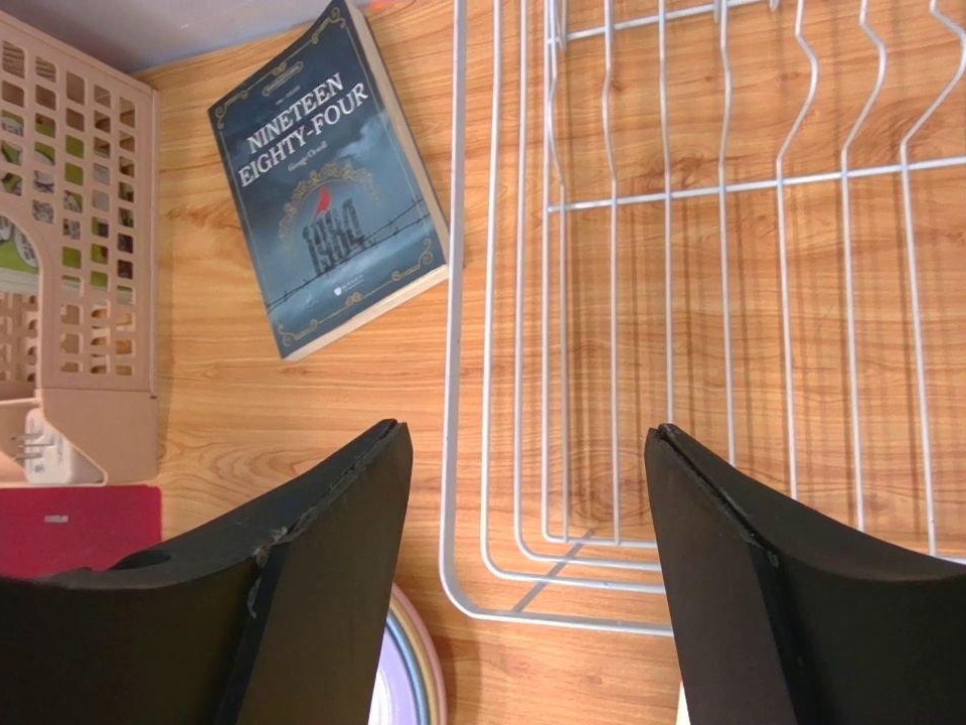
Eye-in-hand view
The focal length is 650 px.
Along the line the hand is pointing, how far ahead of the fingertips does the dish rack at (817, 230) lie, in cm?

~19.4 centimetres

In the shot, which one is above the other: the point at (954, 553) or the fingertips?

the fingertips

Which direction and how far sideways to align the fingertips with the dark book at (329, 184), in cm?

13.4 centimetres left

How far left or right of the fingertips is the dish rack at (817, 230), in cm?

15.8 centimetres right

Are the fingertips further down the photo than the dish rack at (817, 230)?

yes

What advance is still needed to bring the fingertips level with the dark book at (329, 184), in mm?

~292 millimetres

